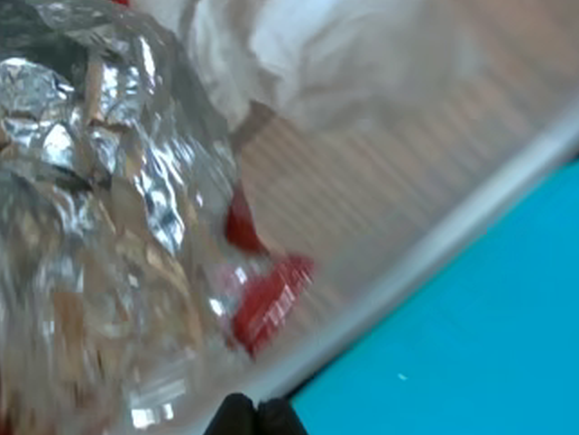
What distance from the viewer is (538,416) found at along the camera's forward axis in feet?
0.91

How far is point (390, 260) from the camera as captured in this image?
233 mm

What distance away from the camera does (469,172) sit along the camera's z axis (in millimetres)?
221

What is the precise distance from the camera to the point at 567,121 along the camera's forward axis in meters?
0.22

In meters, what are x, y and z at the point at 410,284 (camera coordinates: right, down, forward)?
(0.048, 0.027, 0.239)

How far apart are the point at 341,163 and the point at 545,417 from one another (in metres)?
0.17

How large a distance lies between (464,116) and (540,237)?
2.40 inches

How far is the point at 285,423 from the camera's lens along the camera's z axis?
0.266 ft

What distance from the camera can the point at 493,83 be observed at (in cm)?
20.7

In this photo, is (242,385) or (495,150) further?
(242,385)

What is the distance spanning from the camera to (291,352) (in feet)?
0.81

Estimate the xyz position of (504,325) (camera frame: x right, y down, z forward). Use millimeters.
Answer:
(90, 46, 252)

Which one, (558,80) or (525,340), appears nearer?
(558,80)

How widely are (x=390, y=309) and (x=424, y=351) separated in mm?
26

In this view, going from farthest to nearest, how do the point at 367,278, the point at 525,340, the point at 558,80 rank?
the point at 525,340 → the point at 367,278 → the point at 558,80

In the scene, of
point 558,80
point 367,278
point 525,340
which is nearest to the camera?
point 558,80

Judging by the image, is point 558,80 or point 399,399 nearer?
point 558,80

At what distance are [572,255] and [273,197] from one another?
0.12 m

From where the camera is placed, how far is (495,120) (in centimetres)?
21.3

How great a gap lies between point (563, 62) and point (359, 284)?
0.11 metres

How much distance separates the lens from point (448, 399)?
0.874ft

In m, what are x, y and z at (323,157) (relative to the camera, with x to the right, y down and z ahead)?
(0.012, -0.021, 0.211)
